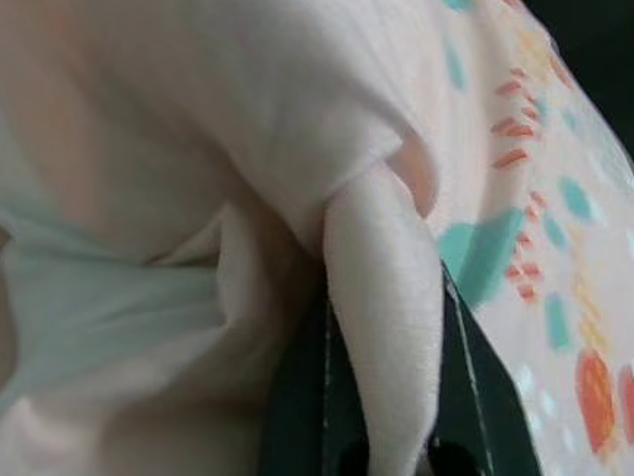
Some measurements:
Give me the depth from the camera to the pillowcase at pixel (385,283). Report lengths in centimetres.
About 7.0 cm
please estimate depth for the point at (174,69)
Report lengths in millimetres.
About 84 mm
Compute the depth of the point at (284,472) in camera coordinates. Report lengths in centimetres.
About 6.4 cm
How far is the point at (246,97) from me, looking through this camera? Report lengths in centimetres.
About 8.0 cm
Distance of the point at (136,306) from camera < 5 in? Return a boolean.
True
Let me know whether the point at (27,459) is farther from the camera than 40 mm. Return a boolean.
True
